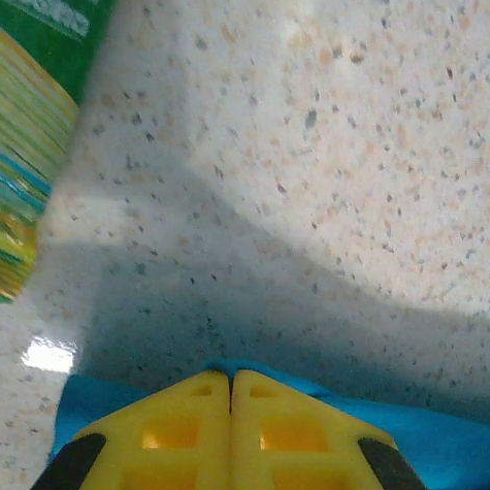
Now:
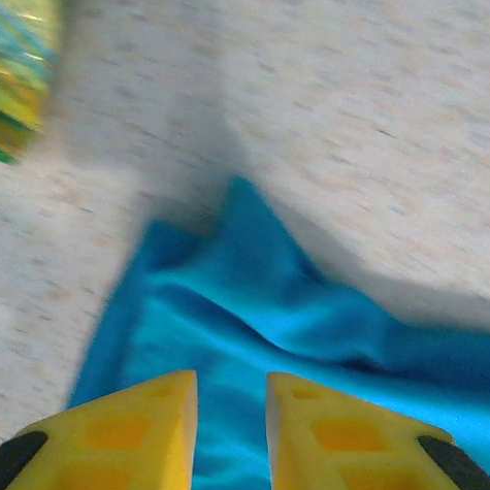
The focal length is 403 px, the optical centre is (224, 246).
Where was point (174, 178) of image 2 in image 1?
[171, 291]
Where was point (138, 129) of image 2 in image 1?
[135, 245]
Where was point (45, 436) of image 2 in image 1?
on the gripper
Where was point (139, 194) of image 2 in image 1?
[134, 306]
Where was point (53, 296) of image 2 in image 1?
[39, 404]
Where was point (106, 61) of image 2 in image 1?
[103, 179]
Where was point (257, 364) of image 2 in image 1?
hidden
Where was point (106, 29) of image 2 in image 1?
[104, 147]
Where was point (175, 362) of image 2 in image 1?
hidden
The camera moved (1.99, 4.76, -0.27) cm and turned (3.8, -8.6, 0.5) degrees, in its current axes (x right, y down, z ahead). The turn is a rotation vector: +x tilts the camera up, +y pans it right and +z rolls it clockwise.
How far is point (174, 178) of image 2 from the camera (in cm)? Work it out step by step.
In image 1: (171, 291)
Lens distortion: small
With the camera's turn undone = (171, 291) rotated by (-3.8, 8.6, -0.5) degrees = (232, 318)
Shift in y = 318 - 178 = 140 px
Pixels from centre = 318 - 246 = 72 px
Depth = (focal length · move down - pixels from centre · move ahead) / shift = (403 · 4.76 - 72 · (-0.27)) / 140 = (1918.28 - (-19.44)) / 140 = 1937.72 / 140 = 13.8 cm
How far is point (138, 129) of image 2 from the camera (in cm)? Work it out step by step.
In image 1: (135, 245)
Lens distortion: small
With the camera's turn undone = (135, 245) rotated by (-3.8, 8.6, -0.5) degrees = (197, 272)
Shift in y = 272 - 129 = 143 px
Pixels from centre = 272 - 246 = 26 px
Depth = (focal length · move down - pixels from centre · move ahead) / shift = (403 · 4.76 - 26 · (-0.27)) / 143 = (1918.28 - (-7.02)) / 143 = 1925.3 / 143 = 13.5 cm
